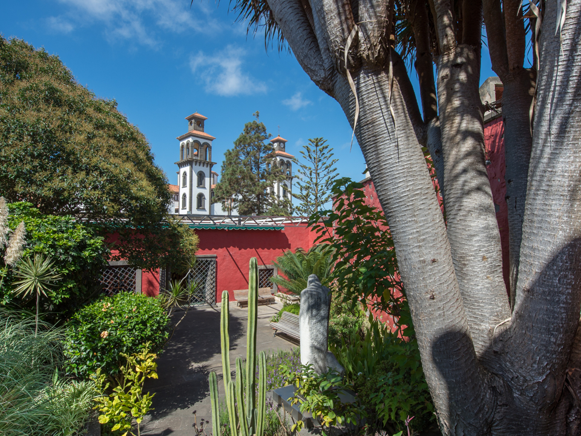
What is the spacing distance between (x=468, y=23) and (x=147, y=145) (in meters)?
6.43

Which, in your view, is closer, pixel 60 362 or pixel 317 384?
pixel 317 384

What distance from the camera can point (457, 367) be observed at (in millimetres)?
1487

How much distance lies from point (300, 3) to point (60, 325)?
4924mm

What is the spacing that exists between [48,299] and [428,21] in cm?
519

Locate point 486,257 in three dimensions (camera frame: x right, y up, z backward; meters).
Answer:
(0.99, -0.20, -1.63)

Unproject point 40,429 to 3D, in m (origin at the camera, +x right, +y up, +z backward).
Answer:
(-2.03, -1.73, -2.97)

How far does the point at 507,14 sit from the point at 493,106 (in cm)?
133

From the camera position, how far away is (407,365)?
2.76m

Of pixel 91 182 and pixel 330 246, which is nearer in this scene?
pixel 330 246

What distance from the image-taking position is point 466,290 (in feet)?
5.40

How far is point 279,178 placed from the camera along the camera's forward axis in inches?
988

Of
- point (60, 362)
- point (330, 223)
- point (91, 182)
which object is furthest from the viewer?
point (91, 182)

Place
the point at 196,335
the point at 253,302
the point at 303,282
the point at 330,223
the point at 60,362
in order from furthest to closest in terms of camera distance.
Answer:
the point at 303,282, the point at 196,335, the point at 60,362, the point at 330,223, the point at 253,302

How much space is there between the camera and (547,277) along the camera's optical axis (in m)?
1.34

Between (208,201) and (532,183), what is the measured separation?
117ft

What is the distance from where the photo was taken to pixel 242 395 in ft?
6.82

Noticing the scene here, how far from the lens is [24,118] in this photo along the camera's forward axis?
496cm

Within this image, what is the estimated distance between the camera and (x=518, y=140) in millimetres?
1941

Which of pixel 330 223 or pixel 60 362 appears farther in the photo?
pixel 60 362

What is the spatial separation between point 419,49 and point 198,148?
33.9 m

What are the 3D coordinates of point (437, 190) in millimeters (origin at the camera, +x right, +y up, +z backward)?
(1496, 277, -3304)

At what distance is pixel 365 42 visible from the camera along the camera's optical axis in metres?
1.62
